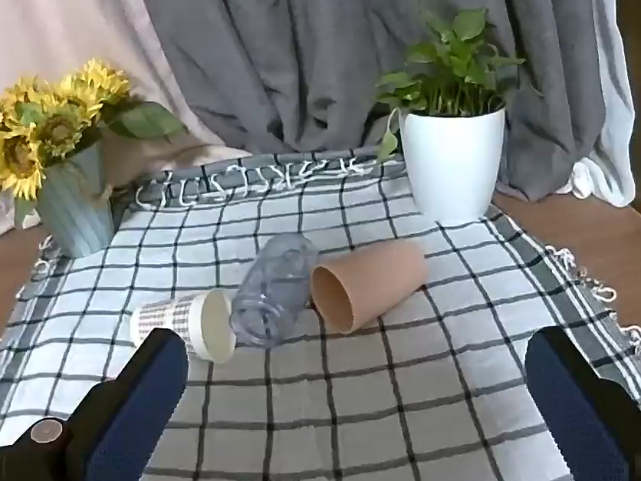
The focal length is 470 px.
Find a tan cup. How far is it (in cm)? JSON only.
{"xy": [355, 288], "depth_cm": 43.8}
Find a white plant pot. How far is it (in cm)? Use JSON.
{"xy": [453, 156], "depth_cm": 57.7}
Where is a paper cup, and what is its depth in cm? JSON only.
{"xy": [197, 319], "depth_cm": 41.1}
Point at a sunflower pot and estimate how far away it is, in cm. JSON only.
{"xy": [73, 201], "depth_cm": 59.3}
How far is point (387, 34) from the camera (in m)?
0.73
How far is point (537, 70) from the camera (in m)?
0.59
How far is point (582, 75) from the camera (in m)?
0.58
